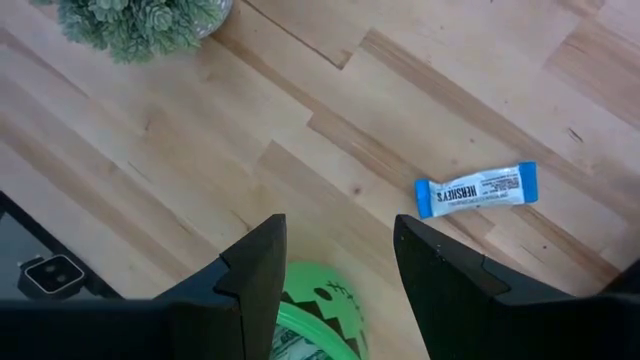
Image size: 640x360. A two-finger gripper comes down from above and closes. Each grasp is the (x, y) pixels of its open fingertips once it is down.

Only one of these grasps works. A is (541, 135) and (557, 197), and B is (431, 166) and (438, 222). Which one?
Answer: B

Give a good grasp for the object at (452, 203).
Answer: [[468, 159], [477, 217]]

